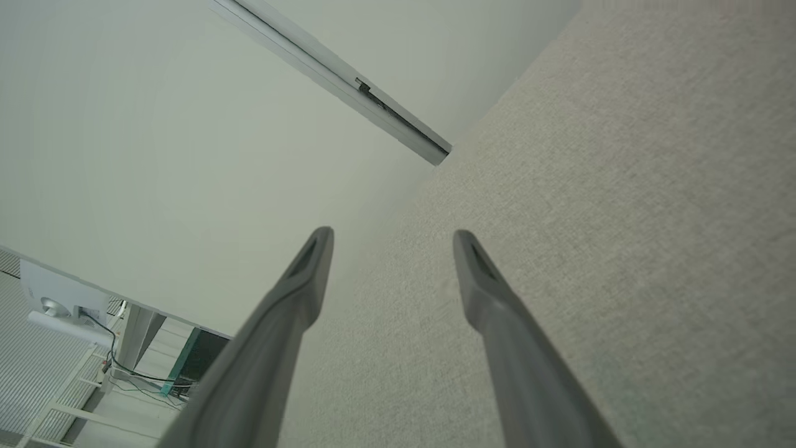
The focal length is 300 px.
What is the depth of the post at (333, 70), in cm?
59.1
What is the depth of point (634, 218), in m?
0.154
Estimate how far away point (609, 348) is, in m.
0.136
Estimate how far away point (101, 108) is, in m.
0.652
